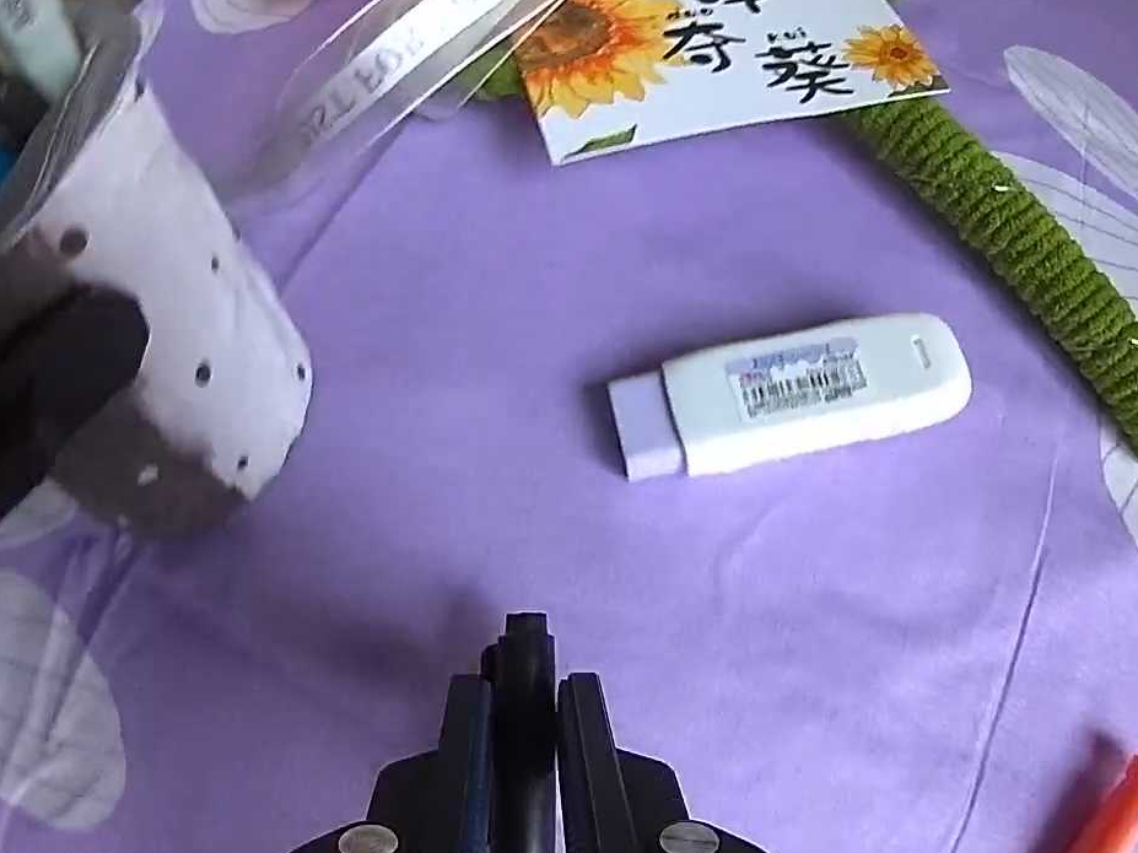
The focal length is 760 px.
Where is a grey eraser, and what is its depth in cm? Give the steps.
Position in the image: (638, 406)
Endpoints: (634, 377), (657, 475)
Size in pixels = sqrt((657 - 634)**2 + (475 - 377)**2) = 101 px
Actual size ~ 2.1 cm
Distance = focal length * actual size / size in pixels = 760 * 2.1 / 101 = 15.8 cm
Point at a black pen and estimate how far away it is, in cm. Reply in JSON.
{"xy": [516, 667], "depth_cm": 12.0}
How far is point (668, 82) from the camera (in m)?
0.164
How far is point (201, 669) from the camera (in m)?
0.152
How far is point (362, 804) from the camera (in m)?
0.139
